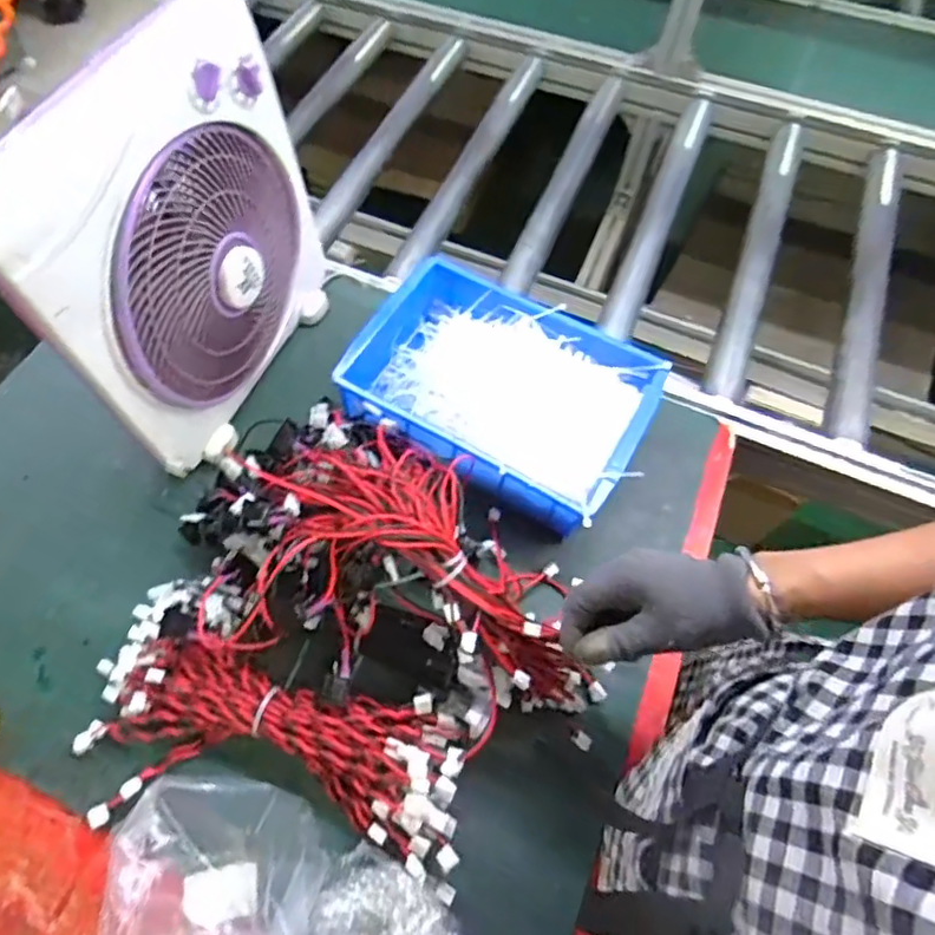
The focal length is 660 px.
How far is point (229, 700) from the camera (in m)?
0.530
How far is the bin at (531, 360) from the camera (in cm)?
71.3
